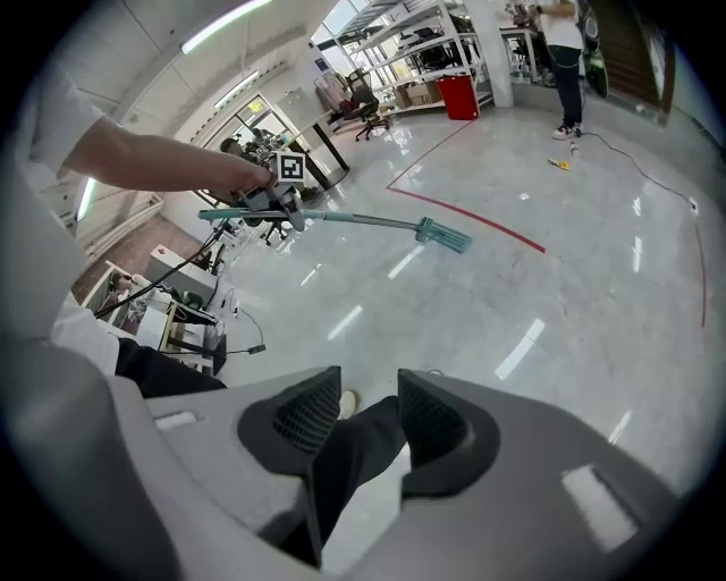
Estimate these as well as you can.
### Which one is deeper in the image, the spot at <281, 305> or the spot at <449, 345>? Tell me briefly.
The more distant is the spot at <281, 305>.

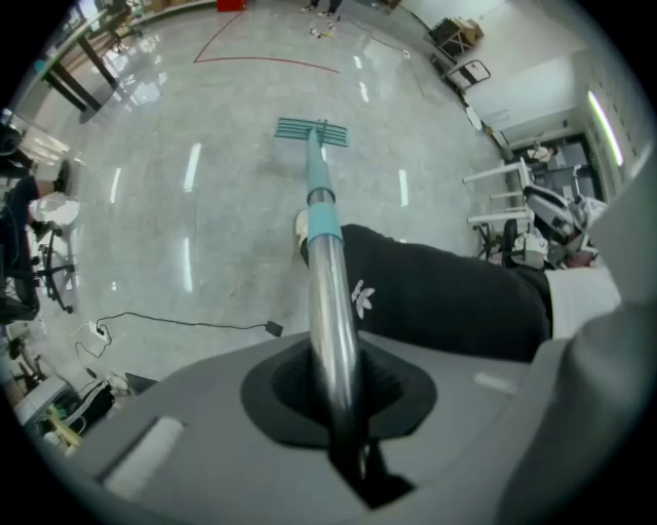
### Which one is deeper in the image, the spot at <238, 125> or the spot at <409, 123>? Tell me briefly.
The more distant is the spot at <409, 123>.

